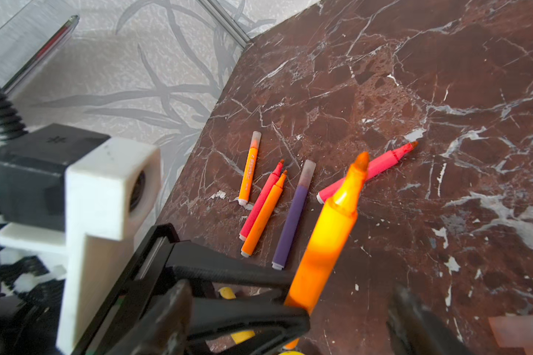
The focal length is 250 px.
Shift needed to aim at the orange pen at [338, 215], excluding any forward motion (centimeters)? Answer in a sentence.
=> I'd say 2.4 cm right and 1.5 cm up.
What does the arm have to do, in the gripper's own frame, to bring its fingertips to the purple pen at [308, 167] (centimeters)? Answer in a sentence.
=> In the end effector's frame, the offset from the fingertips to the purple pen at [308, 167] is 3.4 cm right, 8.3 cm down and 22.7 cm forward.
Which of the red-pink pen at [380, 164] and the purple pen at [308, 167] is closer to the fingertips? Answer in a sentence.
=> The red-pink pen is closer.
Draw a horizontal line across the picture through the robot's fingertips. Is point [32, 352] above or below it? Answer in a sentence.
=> In the picture, point [32, 352] is below the robot's fingertips.
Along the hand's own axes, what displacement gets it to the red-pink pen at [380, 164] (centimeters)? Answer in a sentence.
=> Move the gripper 10.4 cm right, 4.5 cm down and 16.8 cm forward.
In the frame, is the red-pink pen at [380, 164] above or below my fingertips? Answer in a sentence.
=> In the frame, the red-pink pen at [380, 164] is above the fingertips.
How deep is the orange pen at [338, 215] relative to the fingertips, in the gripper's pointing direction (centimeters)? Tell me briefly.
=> The orange pen at [338, 215]: 2.3 cm.
